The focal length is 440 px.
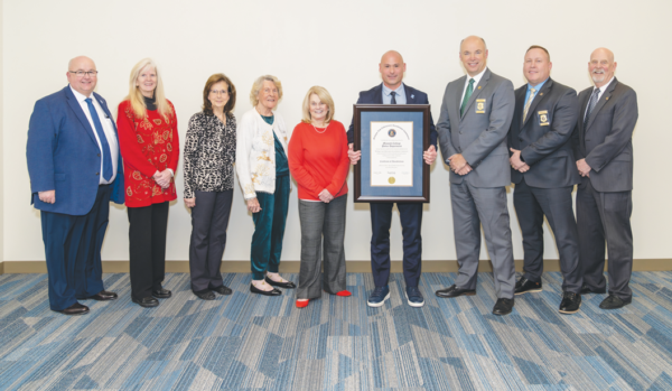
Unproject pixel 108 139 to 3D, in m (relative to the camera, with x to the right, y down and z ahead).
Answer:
(-1.69, -0.41, 3.23)

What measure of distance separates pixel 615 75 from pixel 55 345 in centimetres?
486

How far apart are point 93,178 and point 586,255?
3806 mm

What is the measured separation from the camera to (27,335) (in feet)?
9.14

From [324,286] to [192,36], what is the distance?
249cm

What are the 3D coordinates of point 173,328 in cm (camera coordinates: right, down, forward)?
(-108, 88, 288)

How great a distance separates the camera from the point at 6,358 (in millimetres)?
2486

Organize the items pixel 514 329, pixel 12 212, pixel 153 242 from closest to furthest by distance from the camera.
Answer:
pixel 514 329, pixel 153 242, pixel 12 212

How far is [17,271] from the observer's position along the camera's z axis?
4.05 m

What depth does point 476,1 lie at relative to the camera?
3871mm

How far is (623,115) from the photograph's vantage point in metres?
3.14

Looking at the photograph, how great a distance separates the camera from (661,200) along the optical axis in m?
4.08

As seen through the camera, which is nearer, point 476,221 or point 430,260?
point 476,221

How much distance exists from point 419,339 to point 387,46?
100.0 inches

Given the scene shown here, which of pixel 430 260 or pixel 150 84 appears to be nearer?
pixel 150 84

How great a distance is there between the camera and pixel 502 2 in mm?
3873

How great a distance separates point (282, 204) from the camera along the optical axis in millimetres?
3555

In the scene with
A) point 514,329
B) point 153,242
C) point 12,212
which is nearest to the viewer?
point 514,329

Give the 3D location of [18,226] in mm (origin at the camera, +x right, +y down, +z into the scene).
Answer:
(-2954, 284, 4059)

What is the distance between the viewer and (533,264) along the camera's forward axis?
359 centimetres

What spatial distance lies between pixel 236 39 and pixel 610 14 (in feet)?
11.0

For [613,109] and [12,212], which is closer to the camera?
[613,109]

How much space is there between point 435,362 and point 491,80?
1991mm
